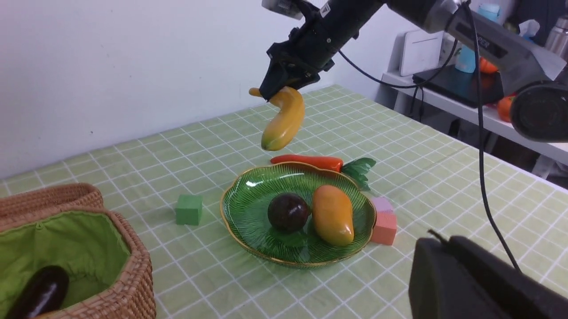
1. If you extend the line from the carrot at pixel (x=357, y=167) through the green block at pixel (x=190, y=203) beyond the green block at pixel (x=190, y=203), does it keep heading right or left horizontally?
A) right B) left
B
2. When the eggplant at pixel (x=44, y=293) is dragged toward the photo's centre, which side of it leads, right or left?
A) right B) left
A
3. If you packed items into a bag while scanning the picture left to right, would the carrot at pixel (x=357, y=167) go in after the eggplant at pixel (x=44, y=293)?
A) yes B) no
A
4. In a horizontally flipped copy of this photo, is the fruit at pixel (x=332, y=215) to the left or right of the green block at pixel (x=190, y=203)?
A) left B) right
A
